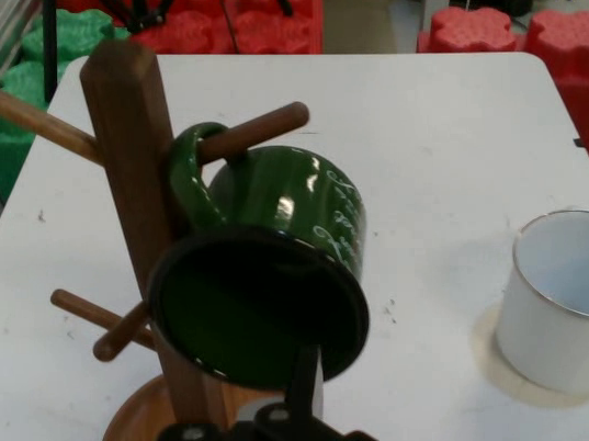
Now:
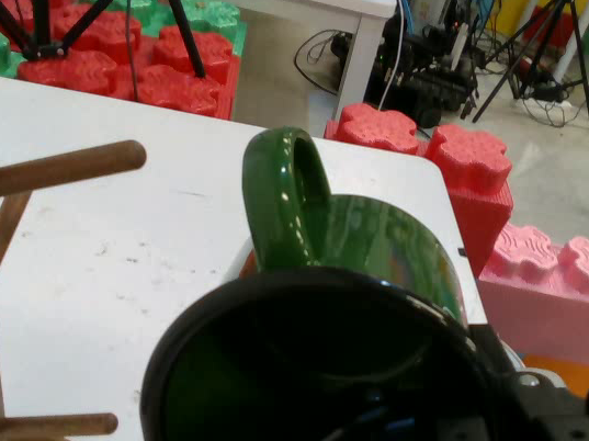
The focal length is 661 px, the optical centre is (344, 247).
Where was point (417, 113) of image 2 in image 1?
[507, 2]
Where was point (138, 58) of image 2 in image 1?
[229, 9]
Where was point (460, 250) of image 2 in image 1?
[576, 141]
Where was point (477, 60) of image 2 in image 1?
out of view
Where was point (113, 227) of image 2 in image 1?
hidden
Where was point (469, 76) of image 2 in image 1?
out of view
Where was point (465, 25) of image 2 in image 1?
out of view
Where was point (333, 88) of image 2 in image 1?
out of view
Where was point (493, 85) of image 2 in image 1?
out of view
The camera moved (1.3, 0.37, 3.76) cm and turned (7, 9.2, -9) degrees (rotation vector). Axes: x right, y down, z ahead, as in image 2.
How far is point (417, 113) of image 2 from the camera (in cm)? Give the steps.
Match in image 1: (507, 2)
Lens distortion: small
Without the rotation = (507, 2) rotated by (-7, -9.2, 9) degrees = (422, 114)
Parallax in x = 422 - 417 = 5 px, too small to triangulate
Depth by eye: about 217.7 cm
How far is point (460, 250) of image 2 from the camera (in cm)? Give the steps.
Match in image 1: (576, 141)
Lens distortion: small
Without the rotation = (576, 141) rotated by (-7, -9.2, 9) degrees = (468, 253)
Parallax in x = 468 - 460 = 8 px, too small to triangulate
Depth by eye: about 74.6 cm
